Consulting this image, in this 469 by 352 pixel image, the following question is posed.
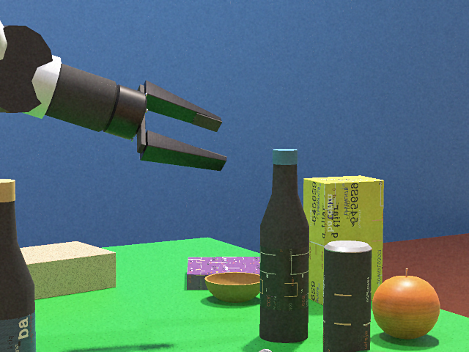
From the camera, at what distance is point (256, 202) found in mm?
5248

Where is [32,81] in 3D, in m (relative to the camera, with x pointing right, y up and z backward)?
(-0.226, 0.106, -1.098)

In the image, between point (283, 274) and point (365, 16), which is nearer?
point (283, 274)

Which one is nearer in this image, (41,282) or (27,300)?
(27,300)

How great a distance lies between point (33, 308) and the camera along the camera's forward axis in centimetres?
85.9

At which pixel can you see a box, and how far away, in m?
[69, 268], 1.427 m

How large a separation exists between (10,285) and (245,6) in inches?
172.42

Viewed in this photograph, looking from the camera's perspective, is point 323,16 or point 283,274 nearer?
point 283,274

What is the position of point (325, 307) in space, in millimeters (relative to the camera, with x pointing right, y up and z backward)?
(102, -147, -1091)

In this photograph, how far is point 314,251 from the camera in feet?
4.540

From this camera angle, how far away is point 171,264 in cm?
165.3

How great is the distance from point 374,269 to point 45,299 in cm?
47.0

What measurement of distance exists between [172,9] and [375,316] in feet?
12.655

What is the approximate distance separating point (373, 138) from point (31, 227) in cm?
206.4

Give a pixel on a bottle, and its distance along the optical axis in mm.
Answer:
(284, 257), 1168 mm

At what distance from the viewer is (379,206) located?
54.47 inches

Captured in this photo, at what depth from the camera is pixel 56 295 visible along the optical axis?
1.417 m

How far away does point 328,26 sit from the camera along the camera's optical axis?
5.375 metres

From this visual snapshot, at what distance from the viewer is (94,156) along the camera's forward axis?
4751mm
